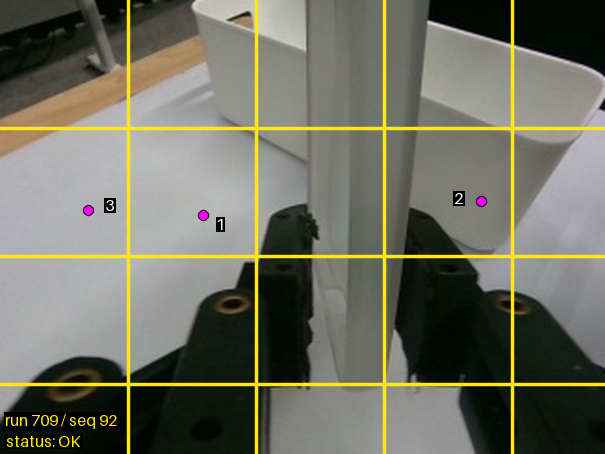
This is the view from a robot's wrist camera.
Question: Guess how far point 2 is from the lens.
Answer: 23.9 cm.

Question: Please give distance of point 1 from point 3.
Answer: 8.2 cm.

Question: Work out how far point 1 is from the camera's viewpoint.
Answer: 29.3 cm.

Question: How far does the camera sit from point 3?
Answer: 29.4 cm.

